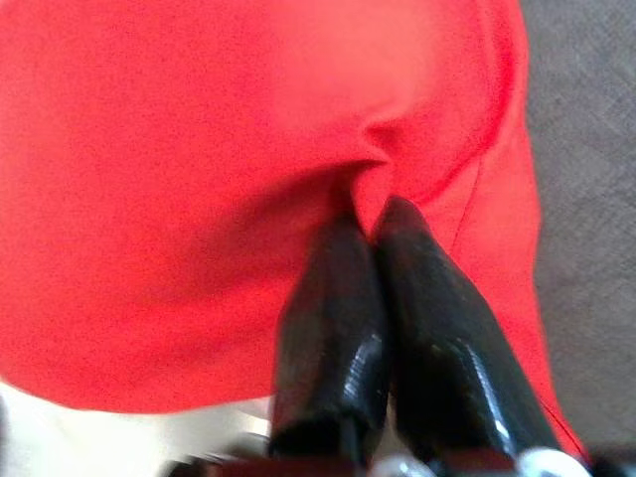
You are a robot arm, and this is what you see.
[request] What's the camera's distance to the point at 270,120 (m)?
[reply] Approx. 0.081 metres
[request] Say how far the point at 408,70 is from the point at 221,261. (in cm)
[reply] Approx. 6.2 centimetres
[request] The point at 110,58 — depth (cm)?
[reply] Approx. 9.0 centimetres
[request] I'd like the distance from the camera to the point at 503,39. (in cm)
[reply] Approx. 11.8 centimetres
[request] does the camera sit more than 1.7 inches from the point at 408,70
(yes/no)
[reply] Yes
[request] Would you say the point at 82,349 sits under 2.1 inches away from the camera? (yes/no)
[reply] No
